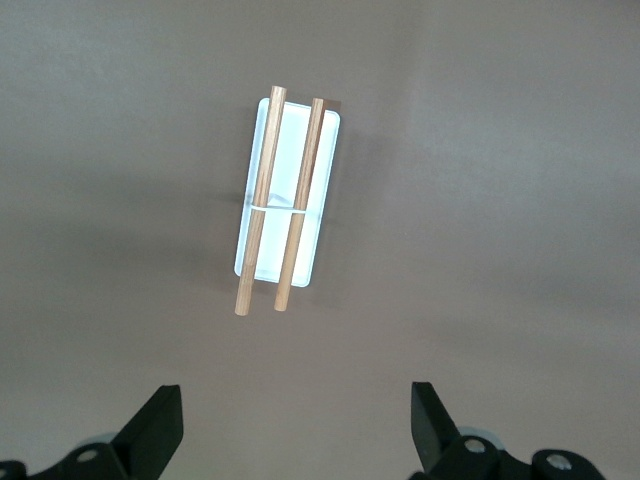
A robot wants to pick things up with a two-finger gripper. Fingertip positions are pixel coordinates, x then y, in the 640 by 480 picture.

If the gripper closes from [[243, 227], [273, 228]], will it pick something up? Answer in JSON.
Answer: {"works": true}

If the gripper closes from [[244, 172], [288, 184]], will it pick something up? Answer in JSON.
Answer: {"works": true}

